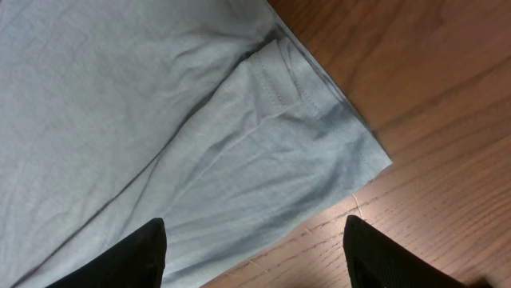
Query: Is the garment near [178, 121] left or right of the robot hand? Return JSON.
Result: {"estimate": "left"}
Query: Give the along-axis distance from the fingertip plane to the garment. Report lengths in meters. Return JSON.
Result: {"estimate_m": 0.133}
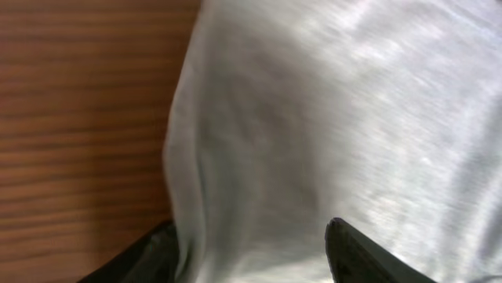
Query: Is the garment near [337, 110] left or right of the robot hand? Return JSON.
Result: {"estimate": "right"}
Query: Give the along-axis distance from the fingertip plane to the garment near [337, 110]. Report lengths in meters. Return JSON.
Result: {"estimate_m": 0.034}
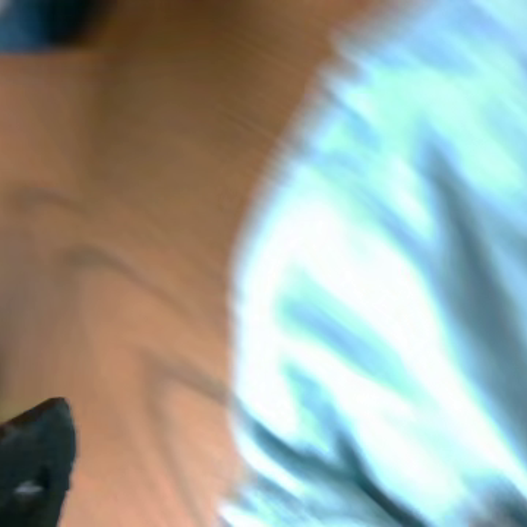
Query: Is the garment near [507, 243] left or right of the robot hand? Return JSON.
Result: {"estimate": "right"}
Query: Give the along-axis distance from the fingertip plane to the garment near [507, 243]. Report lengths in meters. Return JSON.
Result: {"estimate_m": 0.082}
